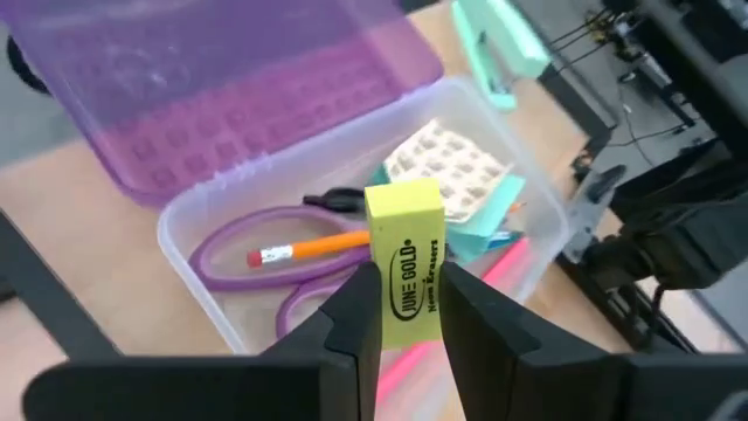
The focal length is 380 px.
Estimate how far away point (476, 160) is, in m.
0.25
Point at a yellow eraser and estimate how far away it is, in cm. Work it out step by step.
Position in the image: (403, 204)
Edges: (379, 266), (442, 259)
Span in pixels = √((442 - 379)² + (266 - 259)²) = 63 px
True span ≈ 1.7 cm
Distance = focal length × true span / span in pixels = 380 × 1.7 / 63 = 10.3 cm
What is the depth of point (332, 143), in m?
0.20
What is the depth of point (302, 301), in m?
0.18
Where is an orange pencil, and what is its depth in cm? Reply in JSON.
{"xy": [307, 249], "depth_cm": 18.2}
